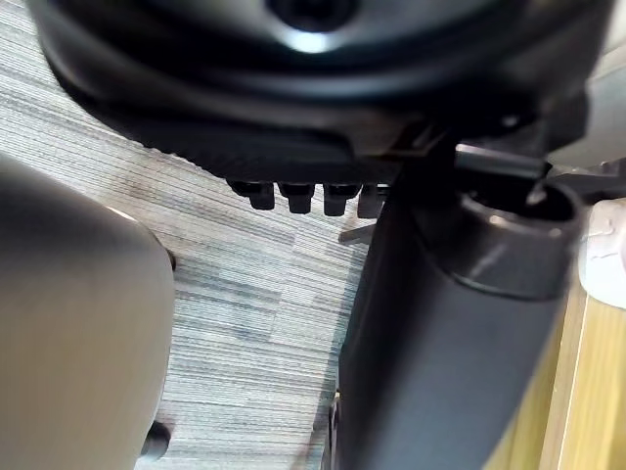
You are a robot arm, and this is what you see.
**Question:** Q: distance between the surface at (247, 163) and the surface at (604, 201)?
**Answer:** 275 millimeters

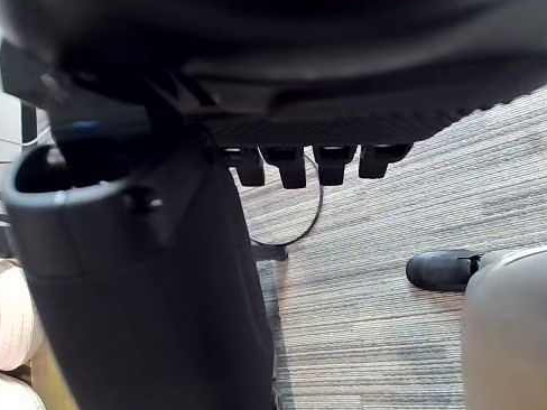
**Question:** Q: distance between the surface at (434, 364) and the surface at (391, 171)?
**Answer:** 329 millimeters

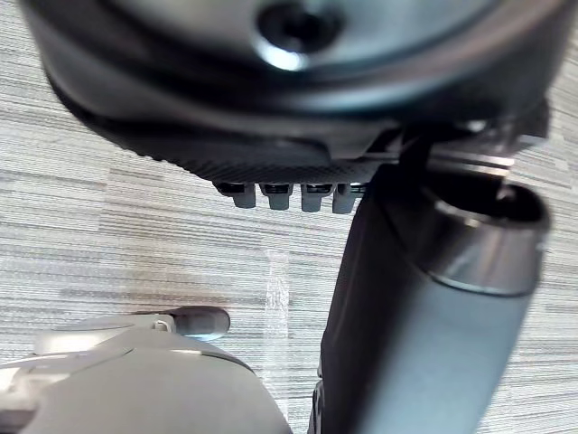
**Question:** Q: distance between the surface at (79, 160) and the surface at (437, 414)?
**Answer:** 643 millimeters

